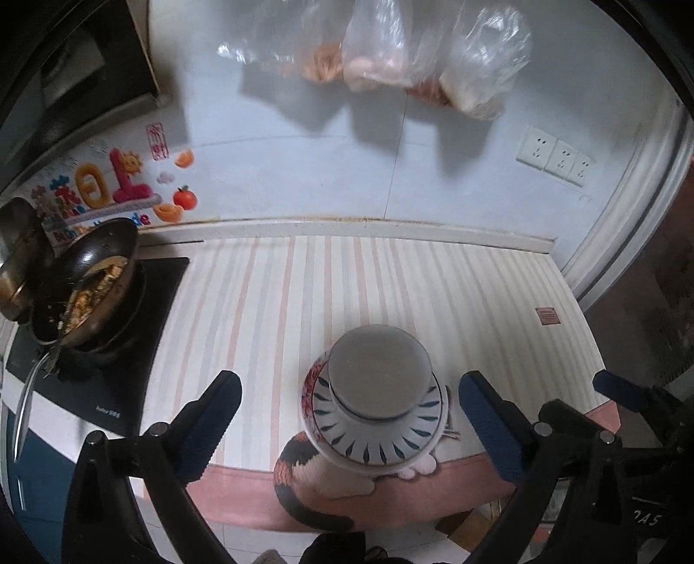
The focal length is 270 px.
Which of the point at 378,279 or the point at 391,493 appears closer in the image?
the point at 391,493

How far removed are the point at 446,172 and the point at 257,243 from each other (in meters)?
0.420

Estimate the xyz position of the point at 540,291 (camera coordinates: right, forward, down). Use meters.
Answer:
(0.477, 0.541, -0.009)

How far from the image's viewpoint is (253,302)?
1.488ft

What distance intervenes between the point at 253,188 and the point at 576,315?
0.828m

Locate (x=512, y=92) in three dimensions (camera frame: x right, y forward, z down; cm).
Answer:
(29.7, 30.9, -36.7)

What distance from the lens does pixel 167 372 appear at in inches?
13.91

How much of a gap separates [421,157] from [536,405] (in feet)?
1.676

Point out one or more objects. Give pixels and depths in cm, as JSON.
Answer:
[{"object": "black cooktop", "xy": [143, 330], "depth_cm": 38.7}, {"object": "white bowl", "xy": [379, 371], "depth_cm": 27.2}]

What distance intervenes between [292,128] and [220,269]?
0.303 meters

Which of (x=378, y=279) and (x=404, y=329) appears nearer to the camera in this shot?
(x=404, y=329)

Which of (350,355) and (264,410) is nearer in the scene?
(350,355)

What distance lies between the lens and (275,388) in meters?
0.366

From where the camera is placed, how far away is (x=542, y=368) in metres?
0.415

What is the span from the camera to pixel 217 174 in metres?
0.439

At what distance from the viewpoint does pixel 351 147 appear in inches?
16.82

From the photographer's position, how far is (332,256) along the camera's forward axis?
538 mm

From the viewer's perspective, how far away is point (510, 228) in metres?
0.587
